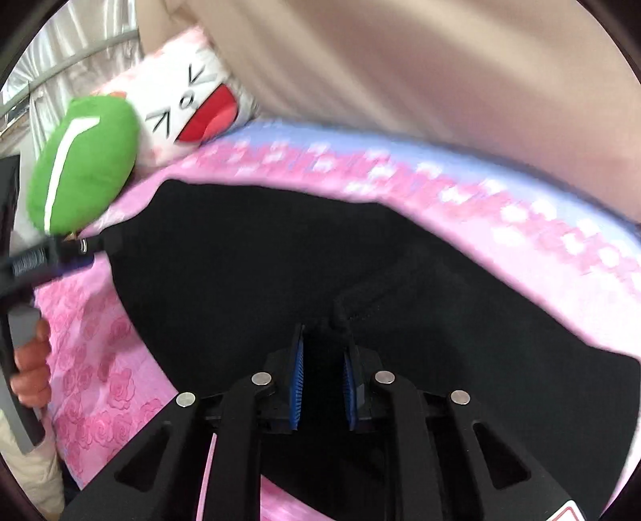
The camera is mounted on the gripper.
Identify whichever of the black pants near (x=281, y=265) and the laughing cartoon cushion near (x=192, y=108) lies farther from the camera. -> the laughing cartoon cushion
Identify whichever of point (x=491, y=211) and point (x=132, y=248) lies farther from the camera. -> point (x=491, y=211)
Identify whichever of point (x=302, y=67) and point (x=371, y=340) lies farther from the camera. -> point (x=302, y=67)
